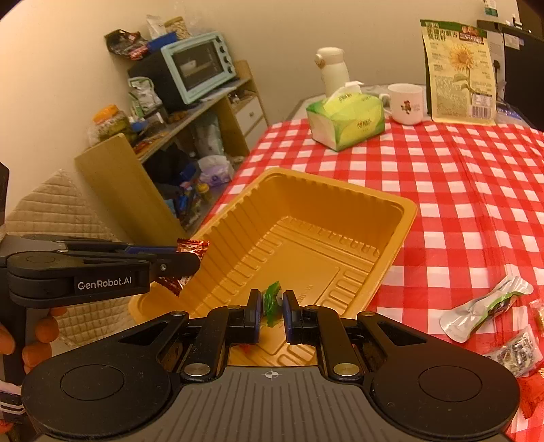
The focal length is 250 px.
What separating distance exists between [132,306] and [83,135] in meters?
0.95

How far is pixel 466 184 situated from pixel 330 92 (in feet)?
1.23

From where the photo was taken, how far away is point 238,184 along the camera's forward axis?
0.48 meters

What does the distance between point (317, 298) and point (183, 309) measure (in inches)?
6.39

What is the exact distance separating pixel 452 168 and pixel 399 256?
21.8 centimetres

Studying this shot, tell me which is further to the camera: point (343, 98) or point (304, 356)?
point (343, 98)

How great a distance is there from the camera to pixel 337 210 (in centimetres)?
30.5

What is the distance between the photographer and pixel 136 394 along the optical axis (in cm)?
4.3

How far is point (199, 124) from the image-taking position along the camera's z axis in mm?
1150

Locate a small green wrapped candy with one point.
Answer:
(272, 301)

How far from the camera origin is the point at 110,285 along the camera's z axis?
0.369ft

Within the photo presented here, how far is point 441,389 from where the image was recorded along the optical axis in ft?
0.14

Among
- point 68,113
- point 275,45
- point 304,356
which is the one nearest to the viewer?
point 304,356

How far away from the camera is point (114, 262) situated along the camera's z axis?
0.12m

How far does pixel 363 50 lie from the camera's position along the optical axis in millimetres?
913

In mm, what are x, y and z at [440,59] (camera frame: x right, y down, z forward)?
(387, -404, 378)

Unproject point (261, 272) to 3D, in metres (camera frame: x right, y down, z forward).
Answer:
(-0.012, 0.046, 0.315)
